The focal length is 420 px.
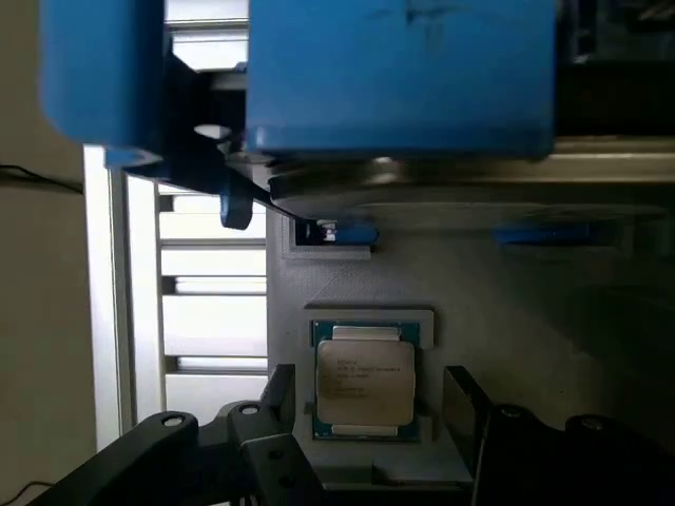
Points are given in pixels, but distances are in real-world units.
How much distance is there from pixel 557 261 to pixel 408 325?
7.2 cm

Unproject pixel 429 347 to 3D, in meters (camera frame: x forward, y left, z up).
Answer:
(0.175, -0.039, -0.038)

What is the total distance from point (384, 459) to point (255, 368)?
73 mm

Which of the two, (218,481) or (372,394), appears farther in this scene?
(372,394)

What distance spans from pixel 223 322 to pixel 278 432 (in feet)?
0.372

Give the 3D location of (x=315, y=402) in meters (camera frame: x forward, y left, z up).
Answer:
(0.179, 0.009, -0.062)

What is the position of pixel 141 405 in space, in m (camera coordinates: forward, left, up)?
(0.201, 0.095, -0.072)

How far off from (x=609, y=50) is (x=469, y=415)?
99mm

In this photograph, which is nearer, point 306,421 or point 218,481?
point 218,481

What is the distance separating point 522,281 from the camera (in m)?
0.182

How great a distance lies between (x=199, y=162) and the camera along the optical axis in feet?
0.150

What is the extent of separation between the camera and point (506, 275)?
18.2cm

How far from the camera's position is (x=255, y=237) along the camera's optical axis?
0.194 m

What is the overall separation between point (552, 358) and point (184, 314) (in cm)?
17.1

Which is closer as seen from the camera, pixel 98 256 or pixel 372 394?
pixel 372 394

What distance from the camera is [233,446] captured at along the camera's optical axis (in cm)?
9.5

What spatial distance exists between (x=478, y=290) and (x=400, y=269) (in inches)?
1.41

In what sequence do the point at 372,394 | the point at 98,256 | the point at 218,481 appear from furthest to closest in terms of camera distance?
the point at 98,256 → the point at 372,394 → the point at 218,481

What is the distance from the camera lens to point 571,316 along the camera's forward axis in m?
0.182

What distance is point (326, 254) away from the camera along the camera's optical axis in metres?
0.148

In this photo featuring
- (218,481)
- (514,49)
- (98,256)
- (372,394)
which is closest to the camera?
(514,49)

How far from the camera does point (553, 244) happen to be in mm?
161

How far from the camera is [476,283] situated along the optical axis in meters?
0.183
